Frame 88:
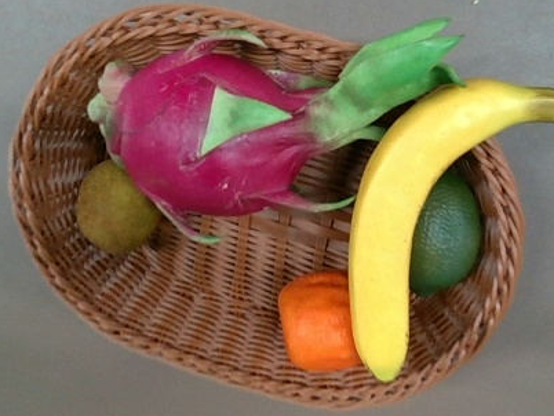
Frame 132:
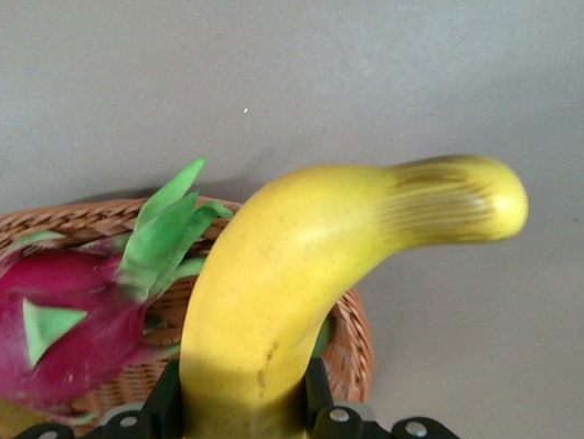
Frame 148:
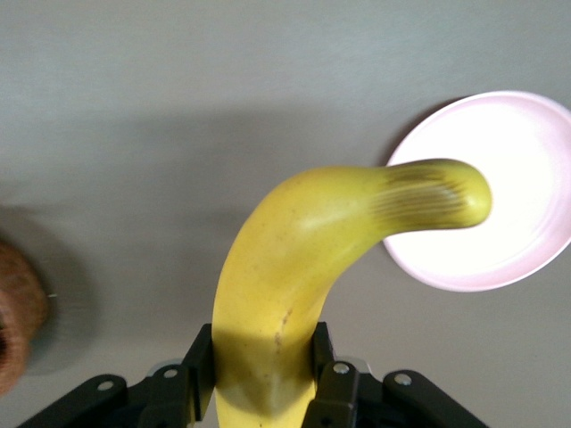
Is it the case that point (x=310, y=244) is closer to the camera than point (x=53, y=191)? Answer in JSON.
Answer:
{"result": true}
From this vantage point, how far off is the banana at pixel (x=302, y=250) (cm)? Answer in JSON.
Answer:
{"result_cm": 11.1}
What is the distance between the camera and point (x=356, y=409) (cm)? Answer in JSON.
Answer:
{"result_cm": 9.4}
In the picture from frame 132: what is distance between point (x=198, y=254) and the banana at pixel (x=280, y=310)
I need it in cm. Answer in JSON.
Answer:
{"result_cm": 14.8}
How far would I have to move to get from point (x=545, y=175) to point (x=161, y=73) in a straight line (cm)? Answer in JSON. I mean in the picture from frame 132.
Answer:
{"result_cm": 31.2}
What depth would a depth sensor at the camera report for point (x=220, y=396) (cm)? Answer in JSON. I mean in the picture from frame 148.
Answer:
{"result_cm": 13.8}
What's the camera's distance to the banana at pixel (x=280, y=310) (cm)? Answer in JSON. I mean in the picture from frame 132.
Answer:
{"result_cm": 11.5}
